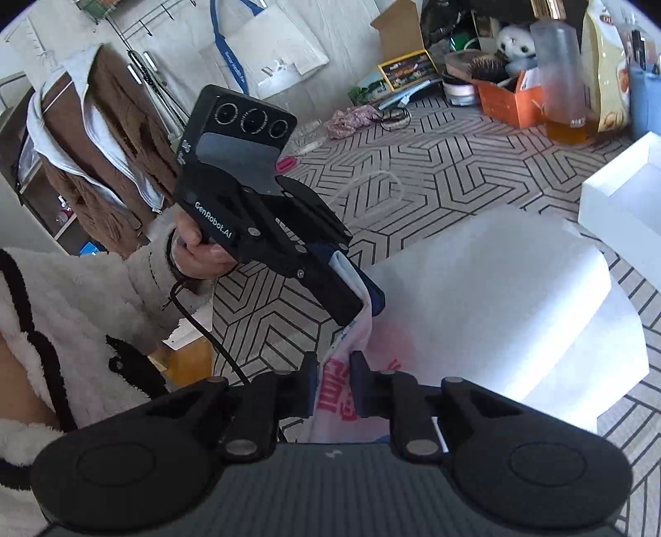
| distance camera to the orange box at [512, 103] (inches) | 11.5 |
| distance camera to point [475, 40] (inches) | 14.6 |
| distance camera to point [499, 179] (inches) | 10.7 |
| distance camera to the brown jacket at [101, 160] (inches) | 25.1 |
